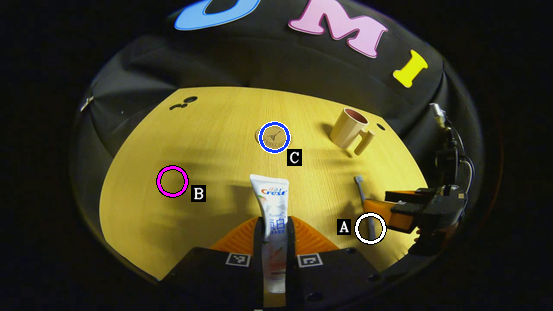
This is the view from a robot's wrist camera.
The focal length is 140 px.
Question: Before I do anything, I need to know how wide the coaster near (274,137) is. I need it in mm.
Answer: 93 mm

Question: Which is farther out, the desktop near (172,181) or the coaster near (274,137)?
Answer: the coaster

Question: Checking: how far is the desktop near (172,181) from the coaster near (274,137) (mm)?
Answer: 253 mm

